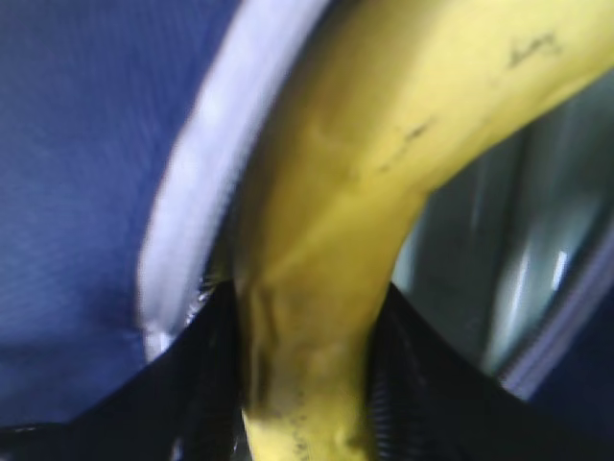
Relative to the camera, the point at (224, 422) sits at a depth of 0.086 metres.
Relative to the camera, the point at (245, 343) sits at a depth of 0.090 metres.
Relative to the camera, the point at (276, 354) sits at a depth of 0.084 metres.
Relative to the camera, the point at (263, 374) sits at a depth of 0.087 metres.
